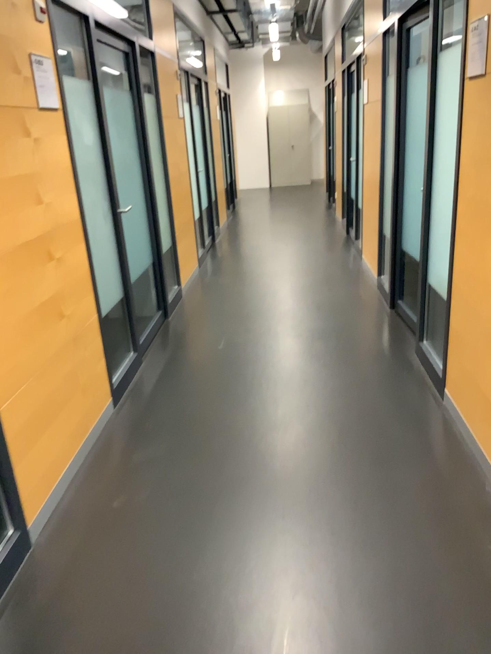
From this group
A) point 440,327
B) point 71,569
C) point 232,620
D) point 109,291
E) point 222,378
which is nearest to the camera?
point 232,620

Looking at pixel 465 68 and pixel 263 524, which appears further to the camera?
pixel 465 68

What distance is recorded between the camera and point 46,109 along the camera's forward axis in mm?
2338

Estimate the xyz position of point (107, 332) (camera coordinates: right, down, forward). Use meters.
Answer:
(-0.76, 0.07, 3.04)

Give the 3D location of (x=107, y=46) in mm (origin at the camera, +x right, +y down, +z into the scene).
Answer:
(-882, -1764, 3516)

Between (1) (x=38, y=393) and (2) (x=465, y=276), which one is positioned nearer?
(1) (x=38, y=393)

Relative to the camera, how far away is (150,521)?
2.15 meters

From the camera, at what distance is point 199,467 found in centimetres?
247

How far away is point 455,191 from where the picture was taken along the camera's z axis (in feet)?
8.00

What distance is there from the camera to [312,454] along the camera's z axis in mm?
2516

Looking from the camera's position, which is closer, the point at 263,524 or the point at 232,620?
the point at 232,620

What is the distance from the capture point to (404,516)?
2.08m

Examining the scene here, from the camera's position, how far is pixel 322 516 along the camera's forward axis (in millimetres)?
2109

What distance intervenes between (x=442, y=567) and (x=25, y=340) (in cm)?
170

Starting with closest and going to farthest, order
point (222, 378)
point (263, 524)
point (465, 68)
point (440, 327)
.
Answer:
point (263, 524) < point (465, 68) < point (440, 327) < point (222, 378)

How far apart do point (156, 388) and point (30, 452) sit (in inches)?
48.3

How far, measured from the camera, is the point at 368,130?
4.89 meters

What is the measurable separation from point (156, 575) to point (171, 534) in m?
0.20

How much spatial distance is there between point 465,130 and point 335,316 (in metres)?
2.10

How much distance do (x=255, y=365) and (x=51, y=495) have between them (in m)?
1.57

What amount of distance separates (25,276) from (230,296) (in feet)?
9.60

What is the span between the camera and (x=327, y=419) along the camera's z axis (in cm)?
281

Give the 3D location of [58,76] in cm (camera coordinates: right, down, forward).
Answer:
(-85, -111, 250)
